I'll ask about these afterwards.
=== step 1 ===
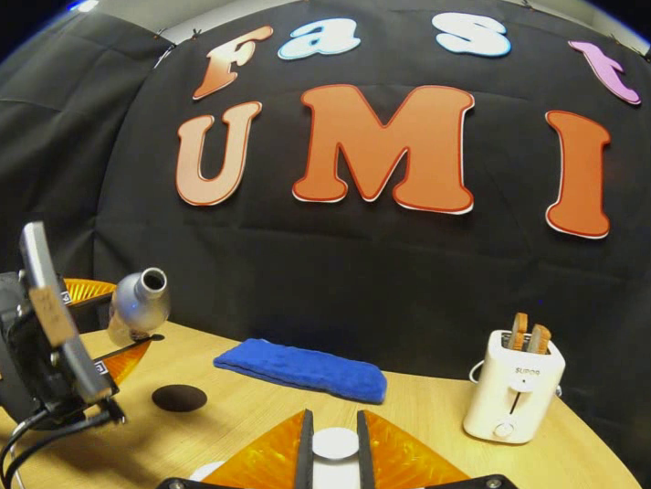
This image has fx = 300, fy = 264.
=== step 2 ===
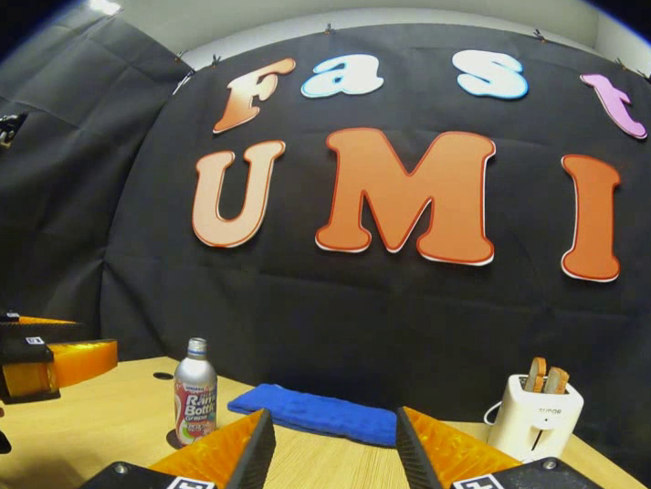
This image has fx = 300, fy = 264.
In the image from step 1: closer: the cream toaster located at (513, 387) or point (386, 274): cream toaster located at (513, 387)
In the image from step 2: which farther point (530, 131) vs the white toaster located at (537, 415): point (530, 131)
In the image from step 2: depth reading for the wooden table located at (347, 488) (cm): 25.6
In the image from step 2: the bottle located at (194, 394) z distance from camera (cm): 30.8
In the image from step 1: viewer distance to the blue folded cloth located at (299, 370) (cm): 51.4
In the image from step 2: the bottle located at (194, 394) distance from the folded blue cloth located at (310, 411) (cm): 28.5
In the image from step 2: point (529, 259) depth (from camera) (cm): 45.4
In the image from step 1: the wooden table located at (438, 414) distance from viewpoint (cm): 39.0
